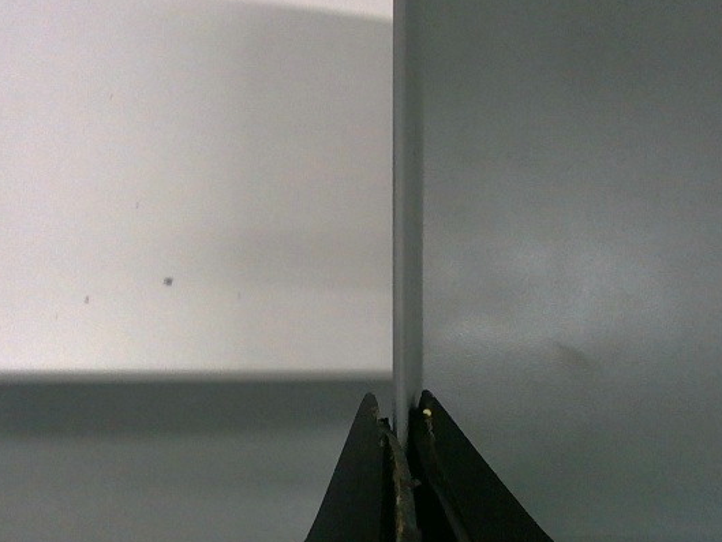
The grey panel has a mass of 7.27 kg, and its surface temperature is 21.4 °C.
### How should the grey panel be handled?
Grip it firmly by its edge and move it slowly so it doesn't slip or get scratched.

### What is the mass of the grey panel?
The grey panel has a mass of 7.27 kg.

### Tell me how far into the scene the point located at column 101, row 195 sits, measured from the camera.
23.4 centimeters

### I'd like to know the distance between the point located at column 101, row 195 and pixel column 103, row 279.
3.6 centimeters

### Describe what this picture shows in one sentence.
A dark gripper with worn, tapered fingers is closed around the edge of a flat grey panel, with a pale, speckled surface to the left.

### Estimate the camera's range to pixel column 587, row 107.
12.4 centimeters

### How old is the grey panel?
I can't tell its age from the photo.

